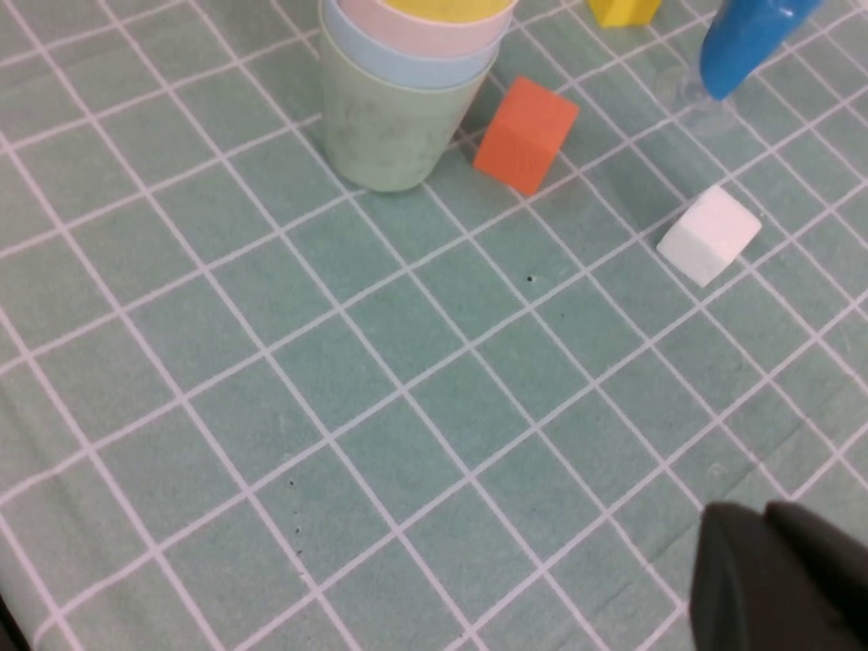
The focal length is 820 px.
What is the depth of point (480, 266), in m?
0.405
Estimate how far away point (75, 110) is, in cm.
38.9
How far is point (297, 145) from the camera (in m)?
0.409
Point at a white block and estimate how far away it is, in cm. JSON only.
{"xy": [709, 236], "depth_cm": 40.8}
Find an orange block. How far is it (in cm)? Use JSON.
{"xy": [529, 129], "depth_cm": 40.7}
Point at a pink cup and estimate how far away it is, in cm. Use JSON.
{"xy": [411, 34], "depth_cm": 30.5}
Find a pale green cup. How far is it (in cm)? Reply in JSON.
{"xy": [389, 132], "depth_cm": 36.1}
